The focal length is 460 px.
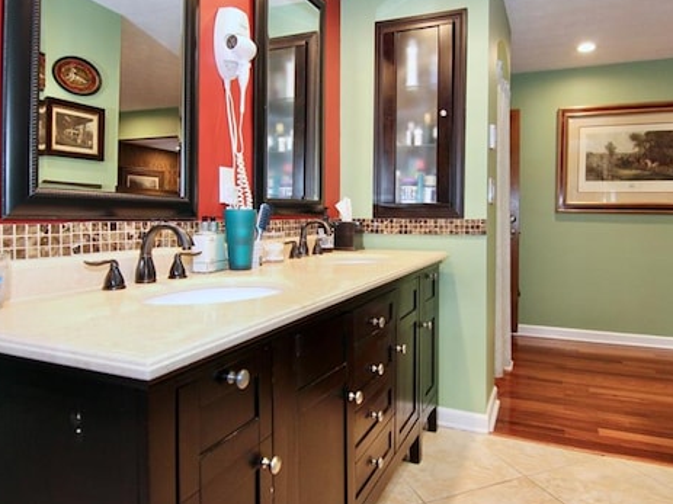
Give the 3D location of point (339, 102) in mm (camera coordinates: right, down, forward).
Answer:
(19, -842, 2566)

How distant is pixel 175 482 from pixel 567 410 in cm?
249

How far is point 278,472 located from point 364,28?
228 cm

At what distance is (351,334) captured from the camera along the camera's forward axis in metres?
1.33

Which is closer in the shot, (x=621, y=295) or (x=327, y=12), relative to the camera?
(x=327, y=12)

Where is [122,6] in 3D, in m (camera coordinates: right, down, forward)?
(-0.60, -0.69, 1.30)

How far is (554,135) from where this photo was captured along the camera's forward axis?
3971 millimetres

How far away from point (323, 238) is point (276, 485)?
4.73ft

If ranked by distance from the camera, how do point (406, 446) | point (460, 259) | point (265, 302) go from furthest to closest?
1. point (460, 259)
2. point (406, 446)
3. point (265, 302)

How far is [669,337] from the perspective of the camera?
375 cm

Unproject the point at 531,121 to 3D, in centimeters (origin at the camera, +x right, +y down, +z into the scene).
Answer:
(174, -117, 403)

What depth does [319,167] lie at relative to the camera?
92.8 inches

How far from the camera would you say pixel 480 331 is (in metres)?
2.37

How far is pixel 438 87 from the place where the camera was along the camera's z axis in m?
2.37

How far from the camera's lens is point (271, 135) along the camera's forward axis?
198 cm

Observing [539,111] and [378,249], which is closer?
[378,249]

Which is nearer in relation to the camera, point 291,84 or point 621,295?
point 291,84

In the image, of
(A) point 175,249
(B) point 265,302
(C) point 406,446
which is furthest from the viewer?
(C) point 406,446

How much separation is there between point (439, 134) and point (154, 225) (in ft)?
5.25

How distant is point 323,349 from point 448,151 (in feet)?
5.08

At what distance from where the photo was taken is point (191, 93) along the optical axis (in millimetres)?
1517

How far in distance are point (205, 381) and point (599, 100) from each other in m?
4.18

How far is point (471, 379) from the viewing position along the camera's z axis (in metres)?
2.40
